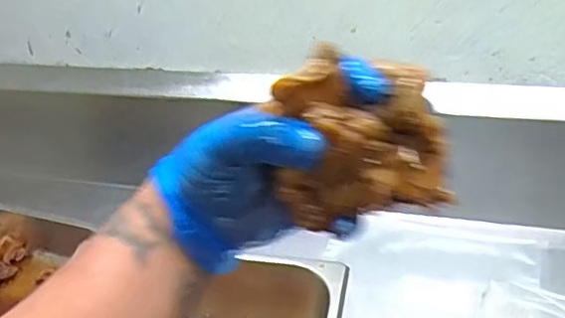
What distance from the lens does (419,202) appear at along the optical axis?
1.072ft

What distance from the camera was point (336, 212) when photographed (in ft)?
1.019

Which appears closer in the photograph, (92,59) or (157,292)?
(157,292)

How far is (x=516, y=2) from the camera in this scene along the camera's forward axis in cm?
70.5

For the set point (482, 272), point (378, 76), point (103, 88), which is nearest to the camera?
point (378, 76)

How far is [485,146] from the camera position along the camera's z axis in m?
0.833

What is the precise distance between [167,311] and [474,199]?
64.7 cm

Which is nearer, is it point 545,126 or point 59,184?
point 545,126

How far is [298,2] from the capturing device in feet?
2.579

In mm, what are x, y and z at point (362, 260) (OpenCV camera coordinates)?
(109, 139, 787)

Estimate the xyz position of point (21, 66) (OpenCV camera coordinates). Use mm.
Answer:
(-433, -154, 960)

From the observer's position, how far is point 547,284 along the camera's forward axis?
0.735 metres

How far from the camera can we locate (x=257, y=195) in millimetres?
328

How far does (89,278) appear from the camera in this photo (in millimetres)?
305

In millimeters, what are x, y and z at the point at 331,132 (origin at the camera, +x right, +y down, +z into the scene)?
(24, -13, 287)

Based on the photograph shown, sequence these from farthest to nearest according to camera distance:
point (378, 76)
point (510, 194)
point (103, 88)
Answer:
1. point (103, 88)
2. point (510, 194)
3. point (378, 76)

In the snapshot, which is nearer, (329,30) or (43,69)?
(329,30)

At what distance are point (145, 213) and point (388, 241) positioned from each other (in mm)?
547

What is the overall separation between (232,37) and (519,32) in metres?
0.385

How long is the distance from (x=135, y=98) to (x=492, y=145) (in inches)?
21.78

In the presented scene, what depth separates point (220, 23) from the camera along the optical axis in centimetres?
82.6

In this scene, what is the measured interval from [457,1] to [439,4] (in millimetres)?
22

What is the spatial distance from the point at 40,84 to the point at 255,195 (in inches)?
29.94
